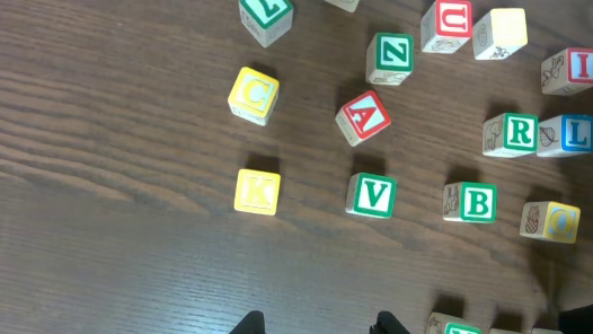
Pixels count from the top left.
Measure the width of the yellow block at 259,184 from the image. Roughly is fine. Answer: Best guess: 3 cm.
